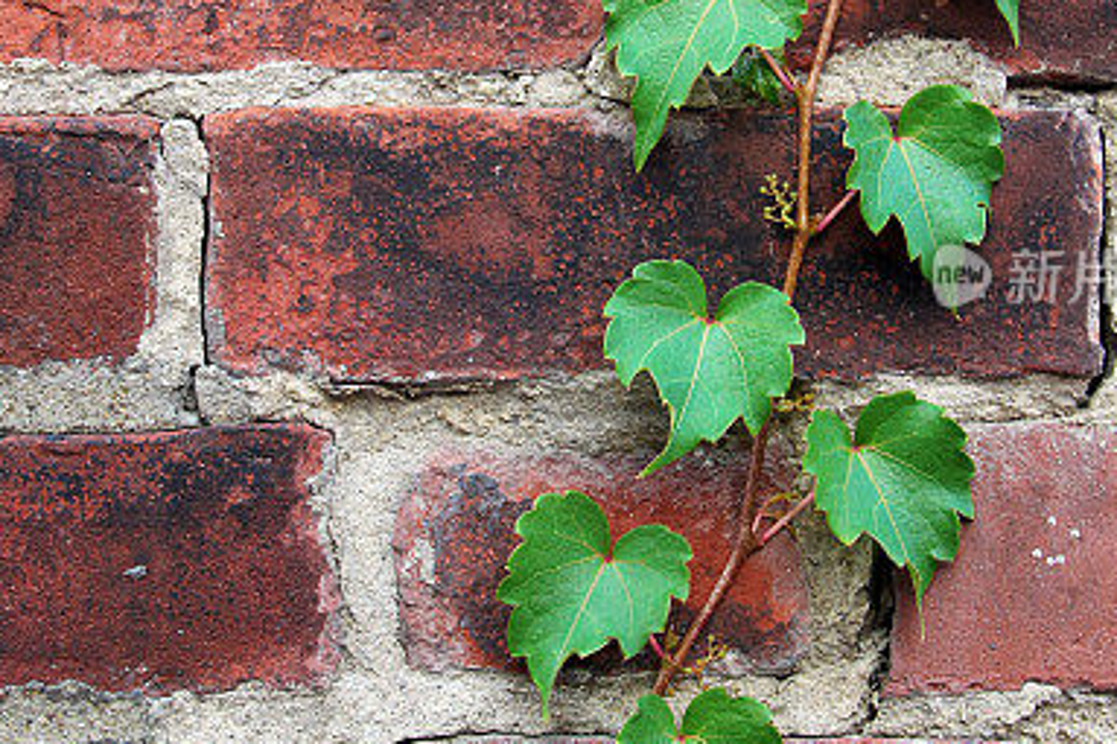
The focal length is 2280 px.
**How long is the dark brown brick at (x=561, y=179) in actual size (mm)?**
202

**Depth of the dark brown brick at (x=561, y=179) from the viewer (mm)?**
533

